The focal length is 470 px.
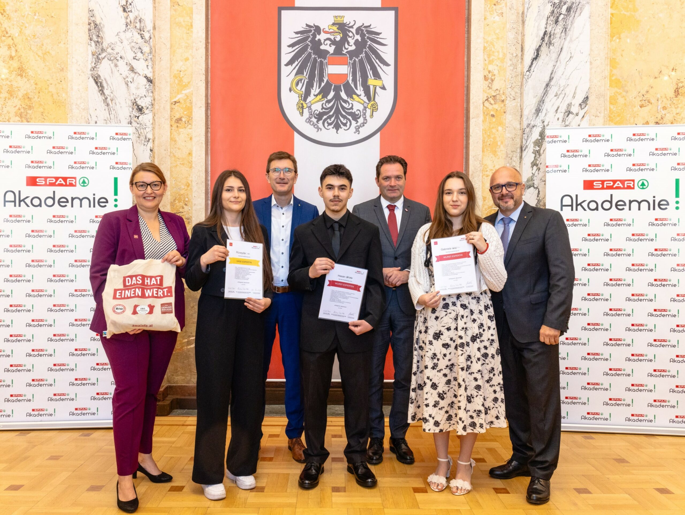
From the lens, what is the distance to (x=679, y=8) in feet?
14.2

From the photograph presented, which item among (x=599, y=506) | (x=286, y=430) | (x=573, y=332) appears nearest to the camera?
(x=599, y=506)

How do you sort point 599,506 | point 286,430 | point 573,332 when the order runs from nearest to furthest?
point 599,506
point 286,430
point 573,332

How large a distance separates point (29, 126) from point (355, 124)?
277 centimetres

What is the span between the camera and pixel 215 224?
9.02 feet

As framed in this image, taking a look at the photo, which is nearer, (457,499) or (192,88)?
(457,499)

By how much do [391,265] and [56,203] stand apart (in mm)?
2790

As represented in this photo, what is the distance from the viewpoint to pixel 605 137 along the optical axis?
3.96 metres

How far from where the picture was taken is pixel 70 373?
12.7 ft

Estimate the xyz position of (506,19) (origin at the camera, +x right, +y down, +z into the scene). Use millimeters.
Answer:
(1544, -2245, 4441)

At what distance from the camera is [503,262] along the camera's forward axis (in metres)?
2.86

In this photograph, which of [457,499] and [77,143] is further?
[77,143]

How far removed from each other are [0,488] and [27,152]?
2.52m

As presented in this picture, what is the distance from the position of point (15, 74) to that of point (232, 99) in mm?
1939

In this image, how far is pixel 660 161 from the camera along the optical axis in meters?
3.90

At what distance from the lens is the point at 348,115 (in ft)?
14.8

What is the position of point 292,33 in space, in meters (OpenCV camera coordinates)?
(-0.47, -2.13, 4.48)

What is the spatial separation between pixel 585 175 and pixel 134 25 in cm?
418

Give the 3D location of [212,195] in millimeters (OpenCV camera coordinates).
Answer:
(-797, -380, 2881)

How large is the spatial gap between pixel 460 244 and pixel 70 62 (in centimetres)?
395

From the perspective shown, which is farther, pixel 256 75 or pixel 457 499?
pixel 256 75

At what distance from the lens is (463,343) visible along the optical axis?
268cm

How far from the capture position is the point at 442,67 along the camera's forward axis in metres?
4.53
